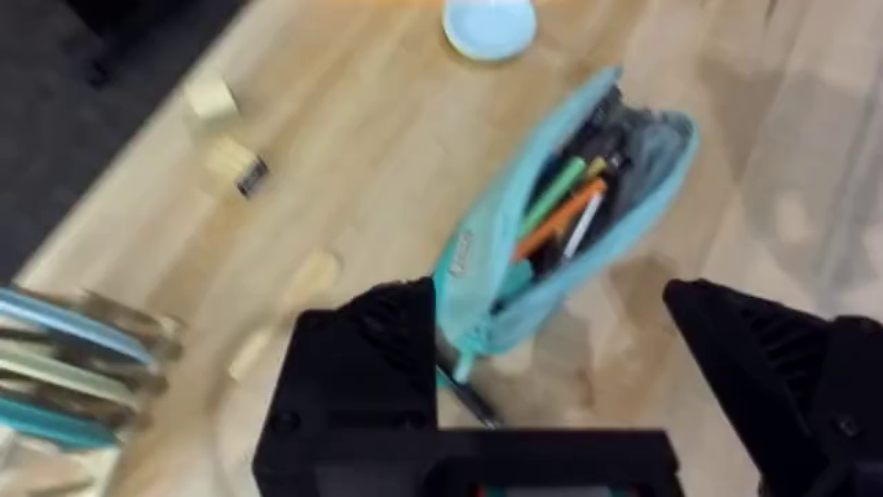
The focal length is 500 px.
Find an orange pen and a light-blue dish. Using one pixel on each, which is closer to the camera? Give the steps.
Orange pen: at (559, 218), depth ~ 36.4 cm
Light-blue dish: at (489, 25), depth ~ 44.5 cm
Compare the depths: 36.4 < 44.5
Closer to the camera: orange pen
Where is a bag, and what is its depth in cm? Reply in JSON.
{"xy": [483, 326], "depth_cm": 31.3}
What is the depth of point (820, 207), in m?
0.428
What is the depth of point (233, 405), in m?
0.354
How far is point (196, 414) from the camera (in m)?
0.350
